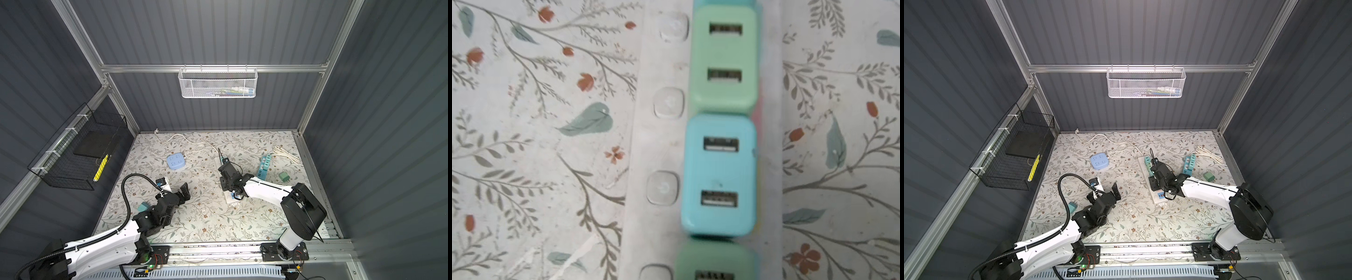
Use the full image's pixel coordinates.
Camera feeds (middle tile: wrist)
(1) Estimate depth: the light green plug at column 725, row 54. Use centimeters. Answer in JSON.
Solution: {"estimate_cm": 11.2}
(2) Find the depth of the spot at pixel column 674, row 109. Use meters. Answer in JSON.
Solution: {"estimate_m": 0.155}
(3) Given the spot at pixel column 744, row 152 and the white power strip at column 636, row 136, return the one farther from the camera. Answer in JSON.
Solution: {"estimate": "white power strip at column 636, row 136"}
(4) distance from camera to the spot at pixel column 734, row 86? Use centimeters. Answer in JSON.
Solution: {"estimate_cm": 10.8}
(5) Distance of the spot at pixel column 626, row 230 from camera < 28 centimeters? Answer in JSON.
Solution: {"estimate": true}
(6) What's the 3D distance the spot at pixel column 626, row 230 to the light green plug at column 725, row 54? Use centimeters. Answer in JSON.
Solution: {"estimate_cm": 8.8}
